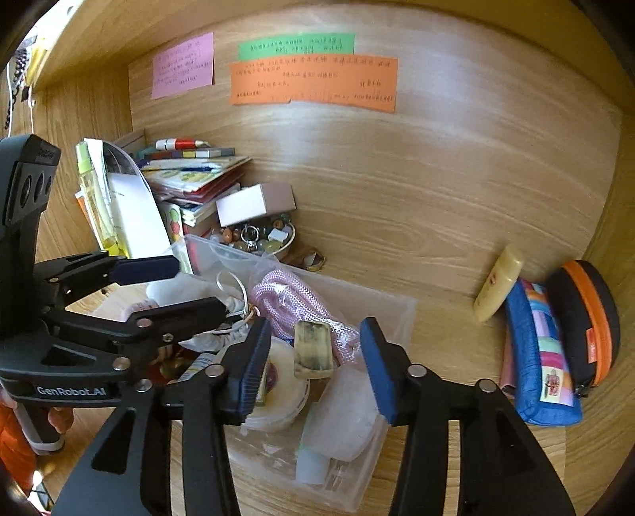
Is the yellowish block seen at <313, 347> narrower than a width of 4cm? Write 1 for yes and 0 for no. 1
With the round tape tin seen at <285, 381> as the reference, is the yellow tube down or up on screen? Up
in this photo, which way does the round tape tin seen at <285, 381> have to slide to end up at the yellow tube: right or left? Right
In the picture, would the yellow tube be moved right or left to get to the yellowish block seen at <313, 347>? Left
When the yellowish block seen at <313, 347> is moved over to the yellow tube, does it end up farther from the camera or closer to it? Farther
